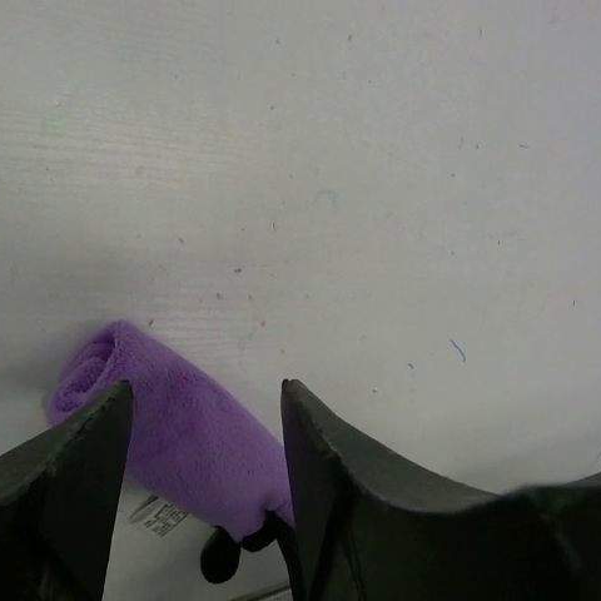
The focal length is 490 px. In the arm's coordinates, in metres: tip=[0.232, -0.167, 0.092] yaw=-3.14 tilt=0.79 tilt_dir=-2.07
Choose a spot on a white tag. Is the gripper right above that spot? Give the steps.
White tag: pixel (158, 516)
Where the gripper would land: (164, 352)
Error right in the picture: about 0.009 m
Error up in the picture: about -0.097 m
Picture right, in the arm's axes = (cos(yaw), sin(yaw)) = (cos(-3.14), sin(-3.14)) = (-1.000, -0.002)
Picture up, in the arm's axes = (-sin(yaw), cos(yaw)) = (0.002, -1.000)
Move = error right * picture right + error up * picture up = 0.009 * (-1.000, -0.002) + (-0.097) * (0.002, -1.000) = (-0.009, 0.097) m
Goal = tip + move = (0.232, -0.167) + (-0.009, 0.097) = (0.223, -0.070) m
Length of the move = sqrt((-0.009)^2 + 0.097^2) = 0.097 m
Lined up (within 0.02 m)? 0.097 >= 0.02, so no
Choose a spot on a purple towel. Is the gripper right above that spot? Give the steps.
Purple towel: pixel (199, 451)
Where the gripper would land: (164, 352)
Error right in the picture: about 0.012 m
Error up in the picture: about -0.041 m
Picture right, in the arm's axes = (cos(yaw), sin(yaw)) = (cos(-3.14), sin(-3.14)) = (-1.000, -0.002)
Picture up, in the arm's axes = (-sin(yaw), cos(yaw)) = (0.002, -1.000)
Move = error right * picture right + error up * picture up = 0.012 * (-1.000, -0.002) + (-0.041) * (0.002, -1.000) = (-0.012, 0.041) m
Goal = tip + move = (0.232, -0.167) + (-0.012, 0.041) = (0.220, -0.126) m
Length of the move = sqrt((-0.012)^2 + 0.041^2) = 0.043 m
Lined up (within 0.02 m)? 0.043 >= 0.02, so no
